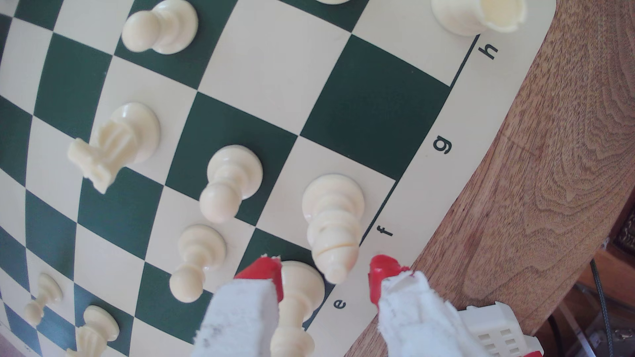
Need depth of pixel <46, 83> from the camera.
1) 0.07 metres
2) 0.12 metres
2
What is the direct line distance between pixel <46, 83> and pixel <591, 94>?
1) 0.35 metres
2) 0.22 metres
2
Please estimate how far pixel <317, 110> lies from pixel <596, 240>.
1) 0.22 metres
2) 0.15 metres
2
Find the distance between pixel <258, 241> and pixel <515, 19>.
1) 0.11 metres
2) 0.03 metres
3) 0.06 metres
1
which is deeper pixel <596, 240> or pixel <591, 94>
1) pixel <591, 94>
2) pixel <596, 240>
2
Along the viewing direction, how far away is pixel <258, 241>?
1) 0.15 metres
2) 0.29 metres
1
